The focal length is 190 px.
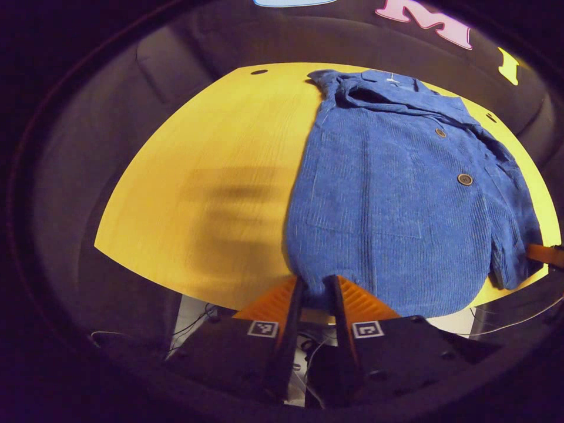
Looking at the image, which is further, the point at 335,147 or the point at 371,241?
the point at 335,147

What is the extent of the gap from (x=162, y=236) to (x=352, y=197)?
21.3 cm

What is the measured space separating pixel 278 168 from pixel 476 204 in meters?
0.225

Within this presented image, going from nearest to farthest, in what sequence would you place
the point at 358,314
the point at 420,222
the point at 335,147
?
the point at 358,314, the point at 420,222, the point at 335,147

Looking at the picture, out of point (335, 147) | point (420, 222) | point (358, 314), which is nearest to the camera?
point (358, 314)

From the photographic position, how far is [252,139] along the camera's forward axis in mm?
231

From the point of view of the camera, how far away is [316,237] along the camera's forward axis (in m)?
0.148

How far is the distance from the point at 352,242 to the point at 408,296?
7.0cm

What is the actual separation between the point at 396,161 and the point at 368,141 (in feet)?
0.144

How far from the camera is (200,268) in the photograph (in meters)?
0.161

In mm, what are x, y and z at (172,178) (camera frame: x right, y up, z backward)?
(-157, 52, -230)

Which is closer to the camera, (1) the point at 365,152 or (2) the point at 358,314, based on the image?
(2) the point at 358,314

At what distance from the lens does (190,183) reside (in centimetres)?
21.6

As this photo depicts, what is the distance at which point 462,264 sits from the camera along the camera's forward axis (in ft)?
0.337

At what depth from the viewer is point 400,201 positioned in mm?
147

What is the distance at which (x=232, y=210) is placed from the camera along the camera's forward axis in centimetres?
18.3

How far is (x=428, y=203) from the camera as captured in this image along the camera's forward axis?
141 millimetres

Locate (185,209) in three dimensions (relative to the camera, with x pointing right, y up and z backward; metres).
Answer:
(-0.113, 0.003, -0.198)

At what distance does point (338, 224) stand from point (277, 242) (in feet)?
0.177

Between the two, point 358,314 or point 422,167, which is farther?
point 422,167

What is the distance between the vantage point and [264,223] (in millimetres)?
169

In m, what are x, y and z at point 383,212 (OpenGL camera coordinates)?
(0.088, 0.000, -0.145)

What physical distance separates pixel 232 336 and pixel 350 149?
0.210 m
